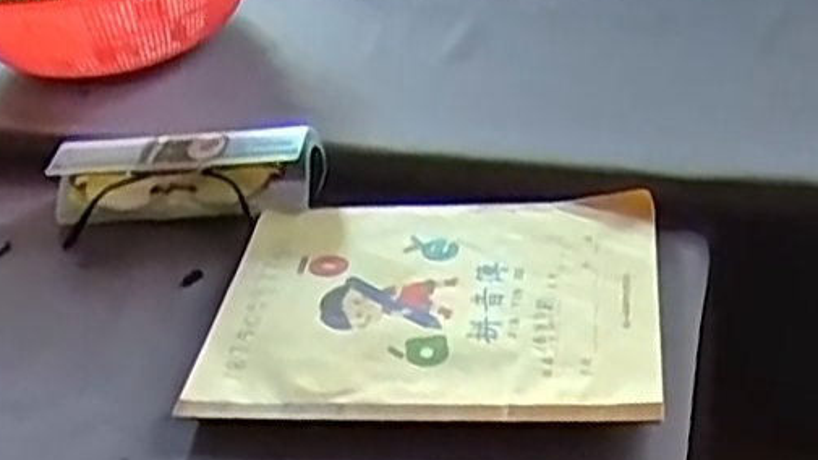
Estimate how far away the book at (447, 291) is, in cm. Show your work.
Edges: (219, 307), (661, 304)
Real size ≈ 20.8 cm
Apparent size = √((661 - 219)² + (307 - 304)²) = 442 px
Focal length ≈ 1030 px
Depth = focal length · real size / apparent size = 1030 · 20.8 / 442 = 48.5 cm
